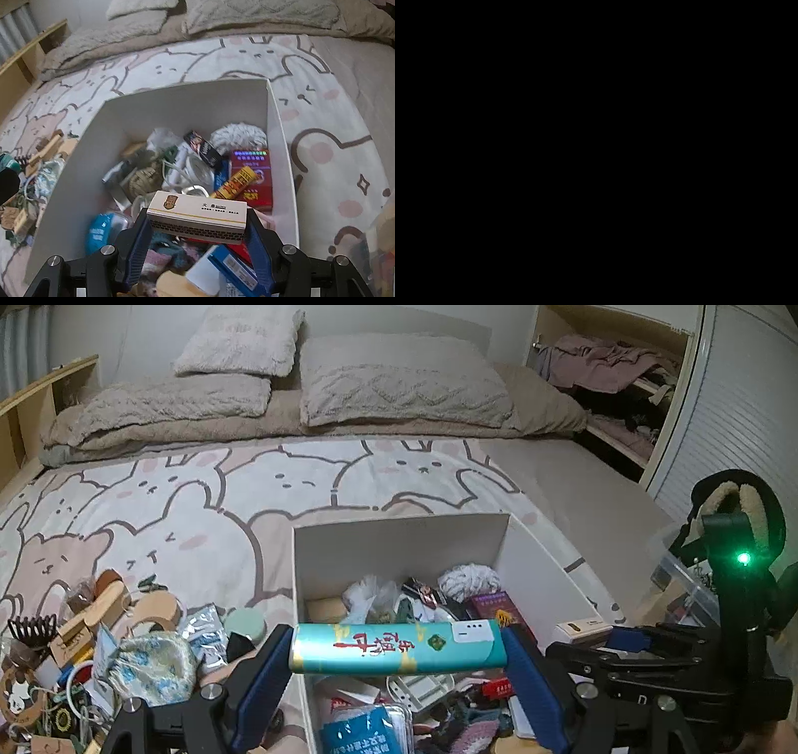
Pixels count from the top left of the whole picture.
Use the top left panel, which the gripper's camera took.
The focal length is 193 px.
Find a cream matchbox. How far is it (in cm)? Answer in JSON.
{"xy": [196, 215], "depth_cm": 10.0}
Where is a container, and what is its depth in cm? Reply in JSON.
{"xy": [184, 95], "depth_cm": 26.5}
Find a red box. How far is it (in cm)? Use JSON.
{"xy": [261, 190], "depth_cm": 23.3}
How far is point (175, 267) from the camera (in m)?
0.182
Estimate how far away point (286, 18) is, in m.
0.524
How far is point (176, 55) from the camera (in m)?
0.578
